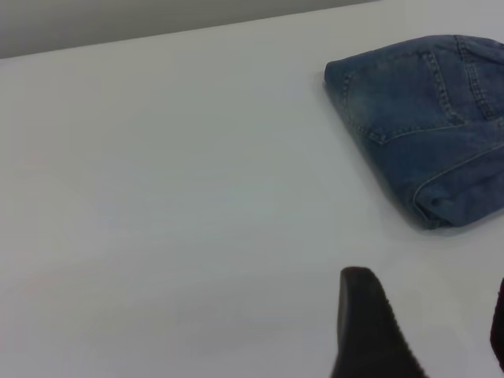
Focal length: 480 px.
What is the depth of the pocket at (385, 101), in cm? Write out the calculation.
Physical size ≈ 12.5 cm
Endpoints: (346, 111), (445, 86)
Size in the image = √((445 - 346)² + (111 - 86)²) = 102 px
Depth = focal length × physical size / size in the image = 480 × 12.5 / 102 = 58.8 cm
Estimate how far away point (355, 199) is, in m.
0.531
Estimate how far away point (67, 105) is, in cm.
61.9
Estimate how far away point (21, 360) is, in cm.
42.9
